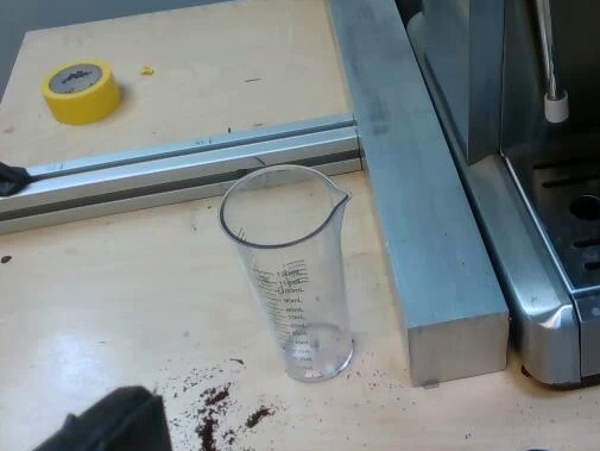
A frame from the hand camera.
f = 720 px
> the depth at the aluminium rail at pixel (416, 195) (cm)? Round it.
Maybe 41 cm.
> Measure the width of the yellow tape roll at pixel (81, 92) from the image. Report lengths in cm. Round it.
Something like 6 cm.
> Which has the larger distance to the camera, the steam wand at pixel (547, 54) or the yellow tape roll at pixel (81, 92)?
It would be the yellow tape roll.
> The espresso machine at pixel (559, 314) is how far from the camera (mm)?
342 mm.
